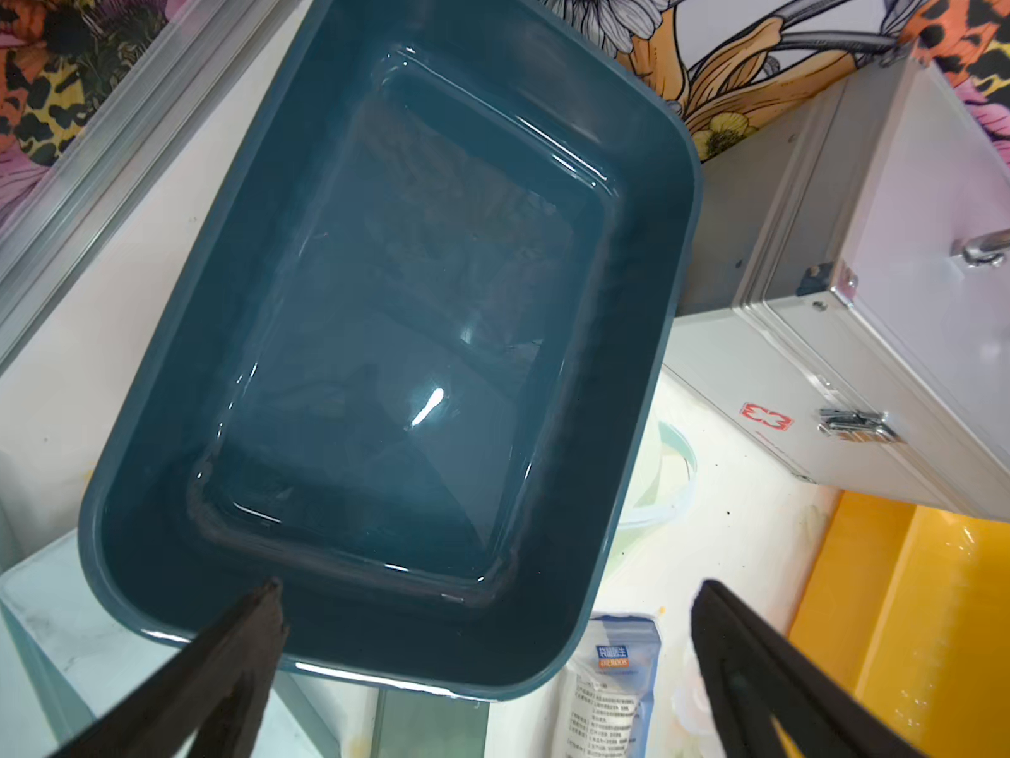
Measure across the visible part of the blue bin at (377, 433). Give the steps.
True size ≈ 25.1 cm
Opposite edges: (182, 273), (648, 404)
Size in the image = √((648 - 182)² + (404 - 273)²) = 484 px
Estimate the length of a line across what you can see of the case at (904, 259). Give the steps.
True size ≈ 27.4 cm
Opposite edges: (858, 490), (941, 75)
Size in the image = √((941 - 858)² + (490 - 75)²) = 423 px
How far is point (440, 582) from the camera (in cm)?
28.3
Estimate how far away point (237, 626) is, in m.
0.08
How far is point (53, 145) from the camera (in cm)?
25.4
